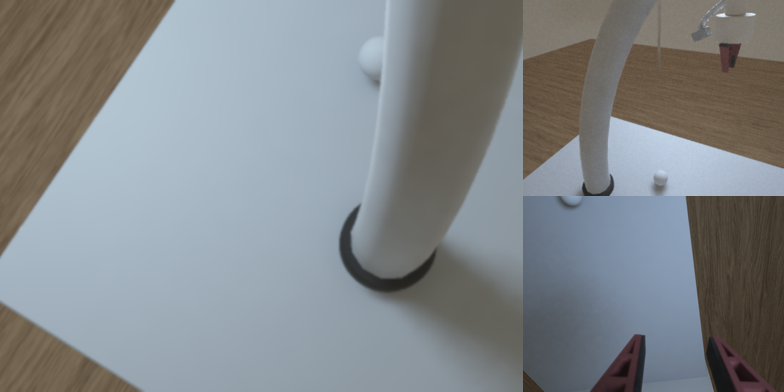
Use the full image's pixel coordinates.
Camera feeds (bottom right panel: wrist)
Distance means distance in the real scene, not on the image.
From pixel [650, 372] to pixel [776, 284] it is 56.3 inches.
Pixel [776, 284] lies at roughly 57.8 inches from the camera.
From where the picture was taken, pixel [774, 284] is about 57.8 inches away.
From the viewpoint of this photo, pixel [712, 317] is 65.9 inches away.
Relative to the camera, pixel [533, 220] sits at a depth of 14.6 inches.
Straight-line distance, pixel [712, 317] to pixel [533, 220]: 63.3 inches.
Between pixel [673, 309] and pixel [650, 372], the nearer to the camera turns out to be pixel [673, 309].
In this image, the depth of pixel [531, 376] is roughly 26.6 inches.
